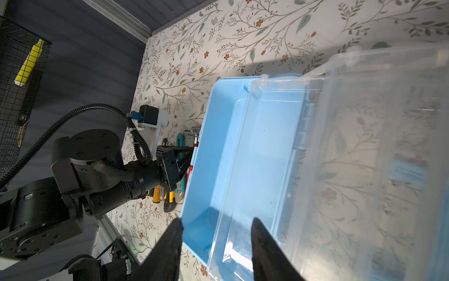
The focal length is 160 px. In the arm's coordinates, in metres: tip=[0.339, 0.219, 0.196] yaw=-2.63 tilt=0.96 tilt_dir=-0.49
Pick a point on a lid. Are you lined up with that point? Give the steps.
Lid: at (342, 176)
Where the gripper would land if lowered straight down: (291, 203)
Error right in the picture: about 0.068 m
Error up in the picture: about 0.033 m
Picture right, in the arm's axes = (cos(yaw), sin(yaw)) = (cos(-2.63), sin(-2.63)) = (-0.872, -0.490)
Picture up, in the arm's axes = (-sin(yaw), cos(yaw)) = (0.490, -0.872)
Move = error right * picture right + error up * picture up = 0.068 * (-0.872, -0.490) + 0.033 * (0.490, -0.872) = (-0.043, -0.062) m
Target = tip + move = (0.339, 0.219) + (-0.043, -0.062) = (0.296, 0.157) m
Length of the move = sqrt((-0.043)^2 + (-0.062)^2) = 0.075 m
Lined up (within 0.02 m)? 0.075 >= 0.02, so no
